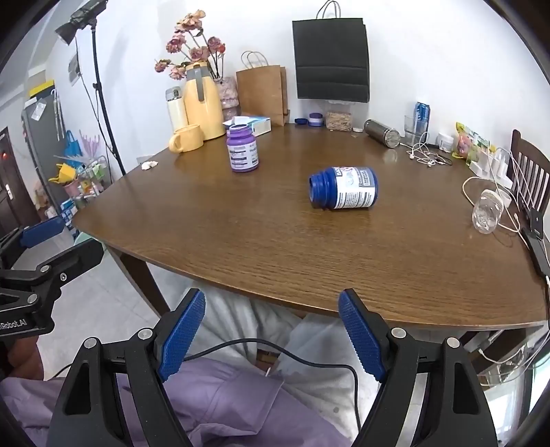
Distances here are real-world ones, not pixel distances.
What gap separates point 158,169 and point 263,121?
37.6 cm

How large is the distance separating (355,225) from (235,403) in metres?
0.271

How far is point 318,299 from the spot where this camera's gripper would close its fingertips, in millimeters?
95

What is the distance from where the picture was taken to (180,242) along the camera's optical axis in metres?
0.288

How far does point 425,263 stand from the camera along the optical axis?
0.722ft

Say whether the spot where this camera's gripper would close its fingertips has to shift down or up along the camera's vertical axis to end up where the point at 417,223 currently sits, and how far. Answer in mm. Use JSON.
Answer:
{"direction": "up", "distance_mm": 52}

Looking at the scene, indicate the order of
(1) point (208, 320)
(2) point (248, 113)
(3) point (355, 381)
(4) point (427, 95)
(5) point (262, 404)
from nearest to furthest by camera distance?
(5) point (262, 404), (3) point (355, 381), (1) point (208, 320), (4) point (427, 95), (2) point (248, 113)

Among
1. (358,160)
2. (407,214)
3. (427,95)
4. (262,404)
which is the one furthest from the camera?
(427,95)

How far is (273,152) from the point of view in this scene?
52.3cm

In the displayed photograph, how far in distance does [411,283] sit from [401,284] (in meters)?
0.015

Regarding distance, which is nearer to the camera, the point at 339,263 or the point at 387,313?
the point at 387,313

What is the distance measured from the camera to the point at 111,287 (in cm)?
110.3

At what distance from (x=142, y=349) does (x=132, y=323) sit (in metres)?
1.218

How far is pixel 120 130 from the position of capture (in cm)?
112.4

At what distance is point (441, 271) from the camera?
206 millimetres

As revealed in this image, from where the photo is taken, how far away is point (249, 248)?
26.9 cm

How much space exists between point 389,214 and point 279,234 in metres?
0.182

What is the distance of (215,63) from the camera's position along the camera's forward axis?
1.959 ft

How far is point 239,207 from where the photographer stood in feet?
1.112

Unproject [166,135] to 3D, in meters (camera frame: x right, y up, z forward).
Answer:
(-0.633, 0.586, 1.058)

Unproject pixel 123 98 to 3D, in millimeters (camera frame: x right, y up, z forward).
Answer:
(-1001, 904, 937)

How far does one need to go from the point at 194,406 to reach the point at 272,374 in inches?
6.55

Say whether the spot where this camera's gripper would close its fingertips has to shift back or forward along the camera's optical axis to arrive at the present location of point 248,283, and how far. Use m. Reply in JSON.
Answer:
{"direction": "forward", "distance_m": 0.099}

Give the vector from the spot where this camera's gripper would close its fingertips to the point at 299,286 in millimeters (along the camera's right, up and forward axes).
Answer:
(28, -20, 90)

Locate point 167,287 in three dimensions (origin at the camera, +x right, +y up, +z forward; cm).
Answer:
(-59.4, -30.7, 107.5)

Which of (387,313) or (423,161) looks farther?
(423,161)

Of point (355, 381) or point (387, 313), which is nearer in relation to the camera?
point (387, 313)
